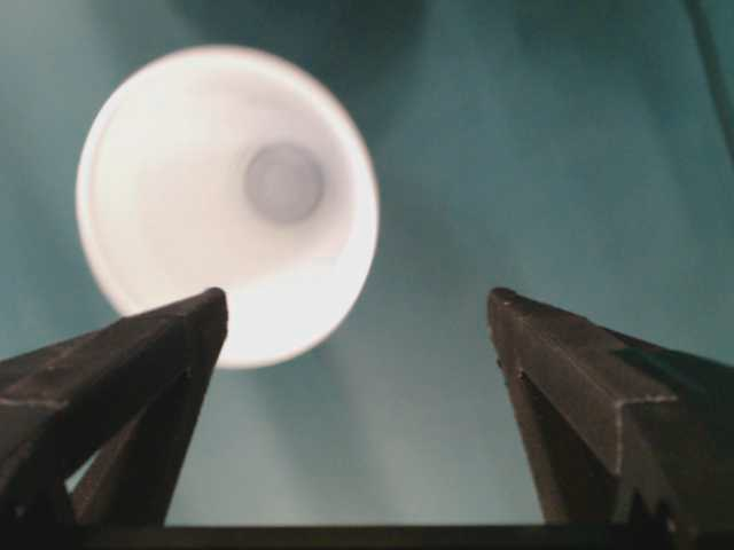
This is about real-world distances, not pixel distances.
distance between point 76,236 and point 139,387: 212 millimeters.
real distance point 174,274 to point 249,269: 26 millimeters.
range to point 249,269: 256 millimeters.
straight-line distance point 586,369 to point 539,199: 187 millimeters.
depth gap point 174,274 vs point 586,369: 167 millimeters.
